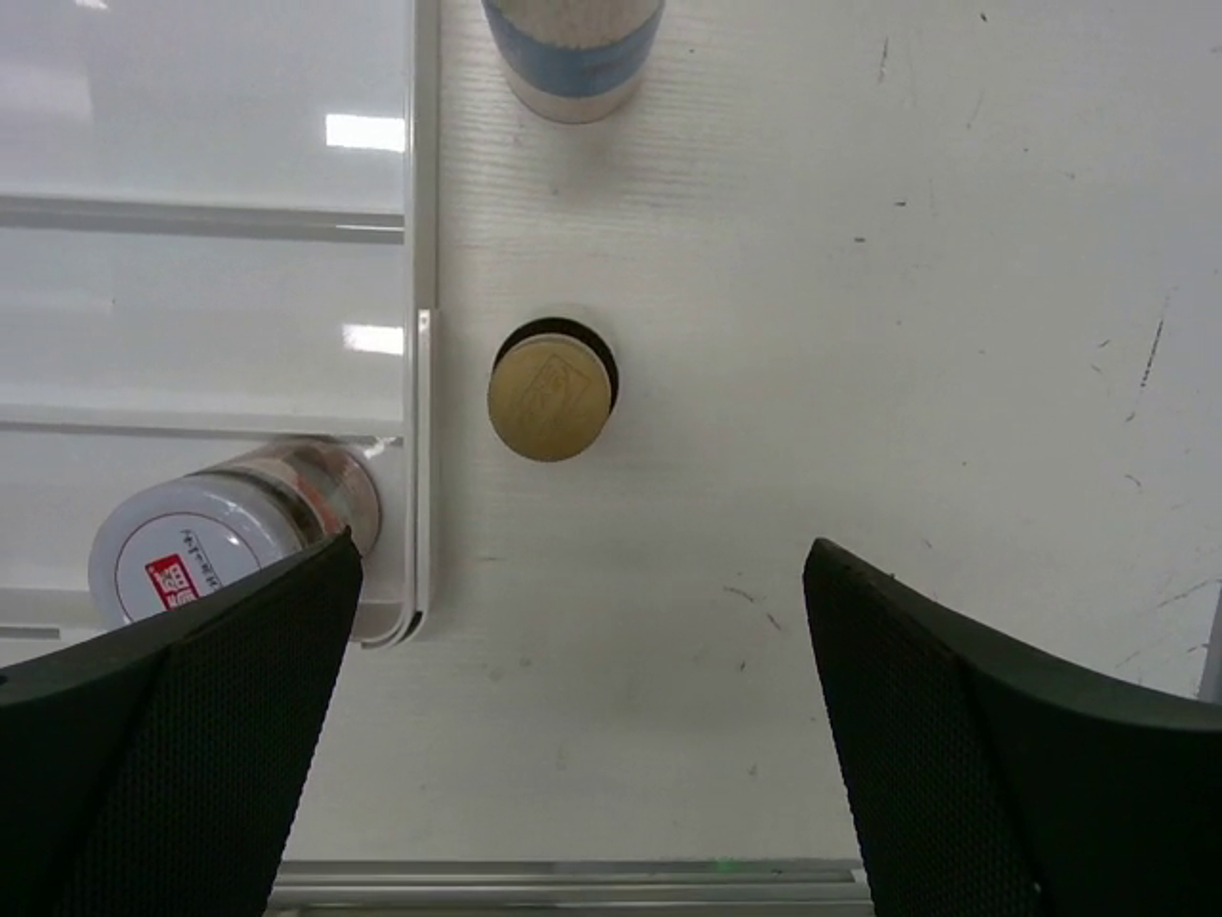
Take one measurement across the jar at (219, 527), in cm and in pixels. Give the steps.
Actual span ≈ 10.2 cm
Opposite edges: (89, 565), (371, 483)
Span in the image = √((371 − 89)² + (565 − 483)²) = 294 px
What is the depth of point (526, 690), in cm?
34.6
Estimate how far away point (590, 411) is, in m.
0.169
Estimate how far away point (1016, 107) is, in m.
0.301
